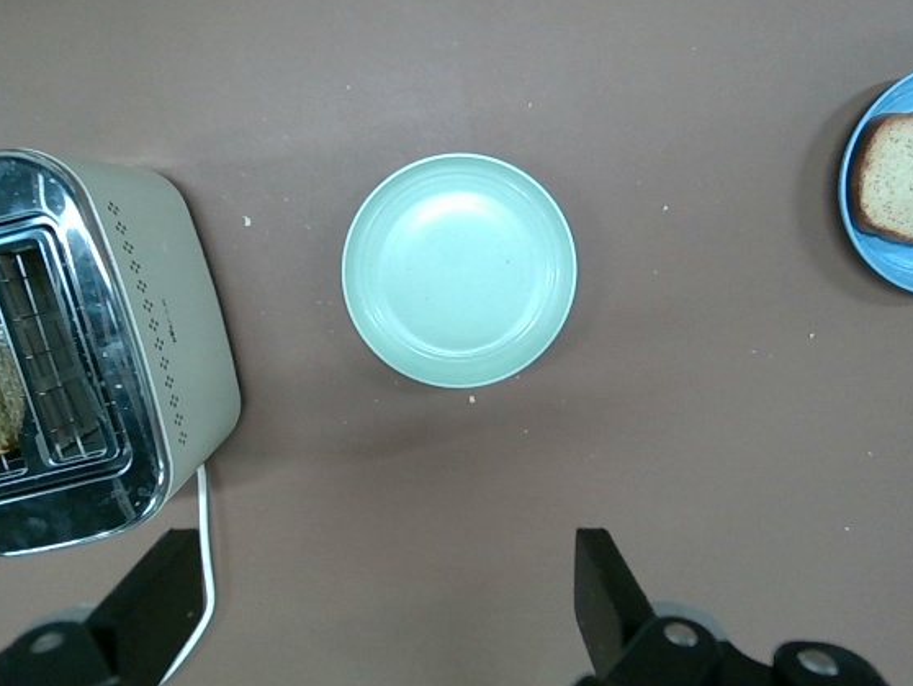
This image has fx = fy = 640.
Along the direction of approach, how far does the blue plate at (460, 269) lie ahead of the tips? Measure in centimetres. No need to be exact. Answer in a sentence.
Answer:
Only counting the approach direction, the blue plate at (460, 269) is forward of the fingertip plane by 39cm.
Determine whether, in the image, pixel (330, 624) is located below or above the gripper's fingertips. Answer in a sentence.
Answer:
In the image, pixel (330, 624) is below the gripper's fingertips.
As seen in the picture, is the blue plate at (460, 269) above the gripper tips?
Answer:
Yes.
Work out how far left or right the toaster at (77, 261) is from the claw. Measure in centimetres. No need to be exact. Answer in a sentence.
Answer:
Laterally, the toaster at (77, 261) lies away from the gripper tips by 20cm left.
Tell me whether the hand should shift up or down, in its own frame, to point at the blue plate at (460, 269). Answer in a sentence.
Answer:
For pointing at the blue plate at (460, 269), the required vertical shift in the end effector's frame is up.
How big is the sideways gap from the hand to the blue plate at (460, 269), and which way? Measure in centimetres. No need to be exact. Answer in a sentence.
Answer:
To be in line with the blue plate at (460, 269), the fingertips should slide 4cm right.
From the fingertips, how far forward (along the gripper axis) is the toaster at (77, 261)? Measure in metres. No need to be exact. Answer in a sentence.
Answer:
The fingertips would draw level with the toaster at (77, 261) after a forward move of 0.22m.
